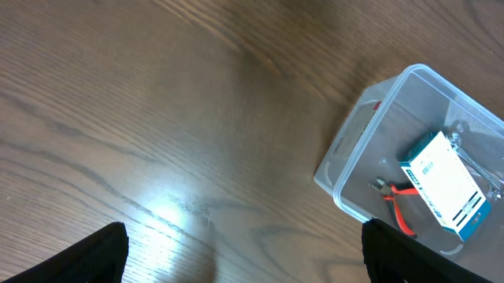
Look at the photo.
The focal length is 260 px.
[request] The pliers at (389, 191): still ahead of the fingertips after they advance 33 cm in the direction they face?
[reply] nope
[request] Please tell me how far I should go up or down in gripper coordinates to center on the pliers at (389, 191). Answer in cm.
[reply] down: 16.6 cm
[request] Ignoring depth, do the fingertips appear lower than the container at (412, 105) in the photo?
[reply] yep
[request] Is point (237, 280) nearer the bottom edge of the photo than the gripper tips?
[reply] yep
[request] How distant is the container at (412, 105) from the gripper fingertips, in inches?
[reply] around 15.0 in
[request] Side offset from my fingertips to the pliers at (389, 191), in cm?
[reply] right: 20.7 cm
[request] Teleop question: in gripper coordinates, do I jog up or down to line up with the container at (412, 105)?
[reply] down
